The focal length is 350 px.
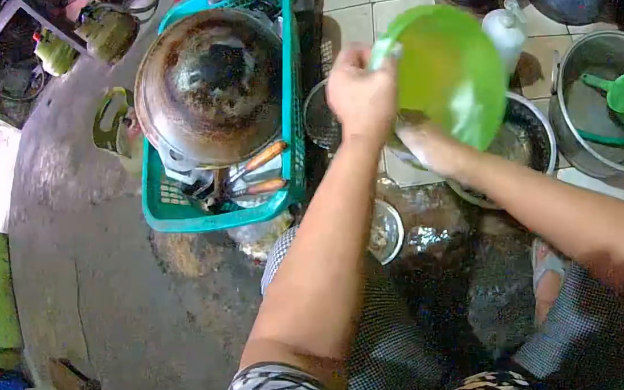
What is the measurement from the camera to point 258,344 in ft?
1.067

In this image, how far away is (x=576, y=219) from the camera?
0.276 metres

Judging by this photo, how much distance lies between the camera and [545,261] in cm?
60.9

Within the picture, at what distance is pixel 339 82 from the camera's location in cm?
37.9

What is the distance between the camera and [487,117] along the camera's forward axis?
1.531 ft

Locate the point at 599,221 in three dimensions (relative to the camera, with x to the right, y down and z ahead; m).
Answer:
(0.276, 0.033, 0.259)

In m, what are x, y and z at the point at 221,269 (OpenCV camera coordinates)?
(-0.276, 0.218, 1.005)

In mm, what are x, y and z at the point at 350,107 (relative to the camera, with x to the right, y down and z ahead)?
(39, -93, 366)

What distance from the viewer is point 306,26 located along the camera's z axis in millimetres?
1056

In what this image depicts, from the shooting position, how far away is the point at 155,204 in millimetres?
817

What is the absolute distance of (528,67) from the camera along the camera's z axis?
776mm

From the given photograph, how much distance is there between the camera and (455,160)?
35.9cm

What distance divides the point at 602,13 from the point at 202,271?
4.432ft
